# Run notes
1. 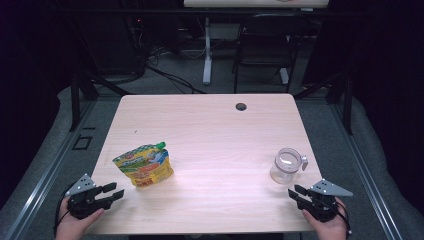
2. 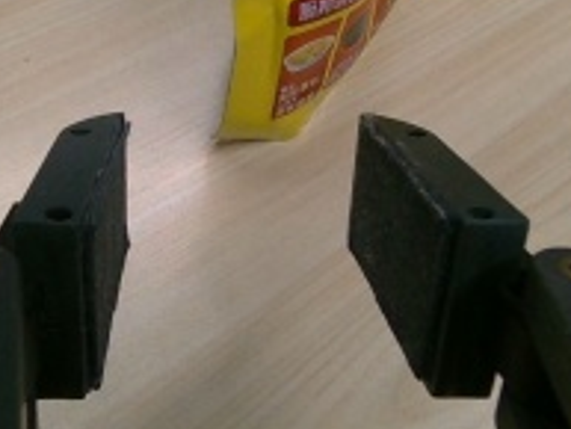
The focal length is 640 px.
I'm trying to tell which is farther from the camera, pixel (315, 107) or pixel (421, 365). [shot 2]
Pixel (315, 107) sits farther back.
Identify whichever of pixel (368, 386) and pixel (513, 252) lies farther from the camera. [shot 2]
That would be pixel (368, 386).
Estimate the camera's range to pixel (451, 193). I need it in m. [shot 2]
Its depth is about 0.086 m.
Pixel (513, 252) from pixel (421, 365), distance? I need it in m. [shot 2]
Roughly 0.019 m in a straight line.
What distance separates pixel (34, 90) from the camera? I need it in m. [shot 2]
I'd estimate 0.167 m.
